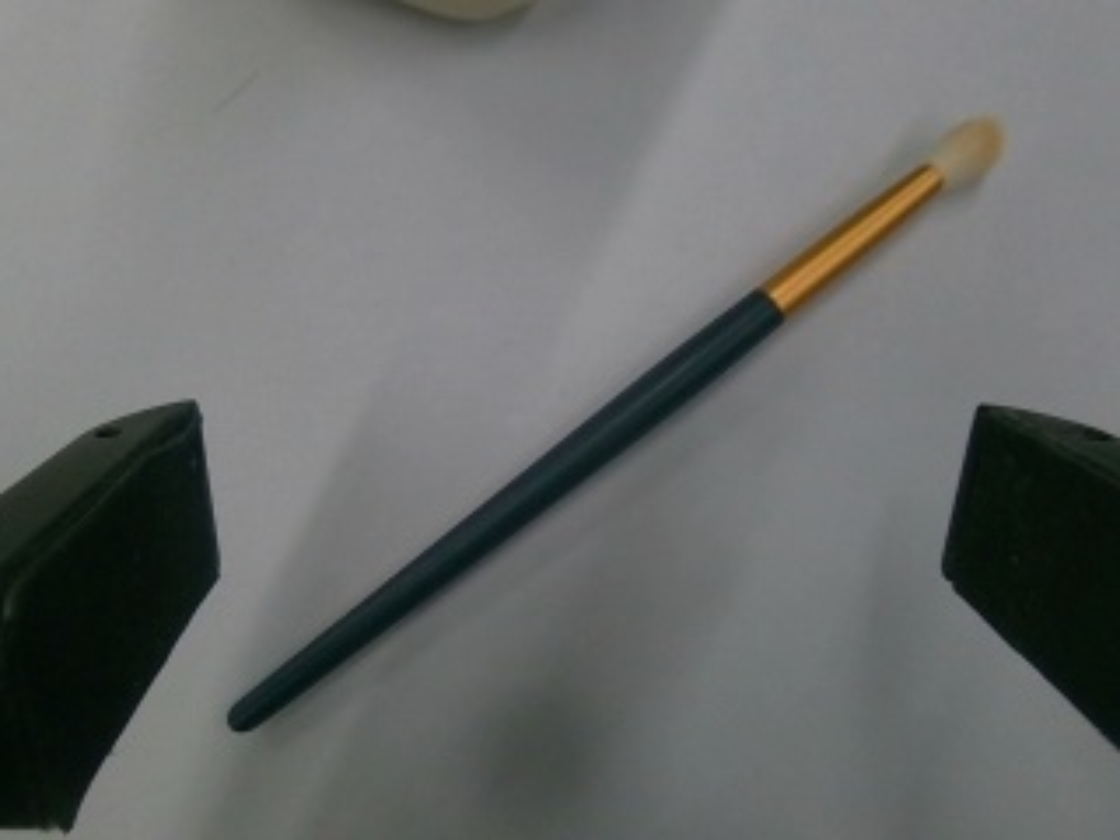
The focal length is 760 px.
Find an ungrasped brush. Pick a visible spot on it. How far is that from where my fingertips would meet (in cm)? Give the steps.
Where the fingertips would meet: pixel (568, 433), depth ≈ 11.2 cm
Ungrasped brush: pixel (600, 428), depth ≈ 12.5 cm
Ahead = object depth − fingertip depth = 12.5 − 11.2 = 1.3 cm
Right of the fingertips ≈ 0.6 cm
Down from the fingertips ≈ -0.1 cm
Distance = √(ahead² + right² + down²) = √(1.3² + 0.6² + (-0.1)²) = 1.4 cm
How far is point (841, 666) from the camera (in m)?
0.124
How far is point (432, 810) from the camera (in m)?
0.123
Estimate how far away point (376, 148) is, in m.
0.139
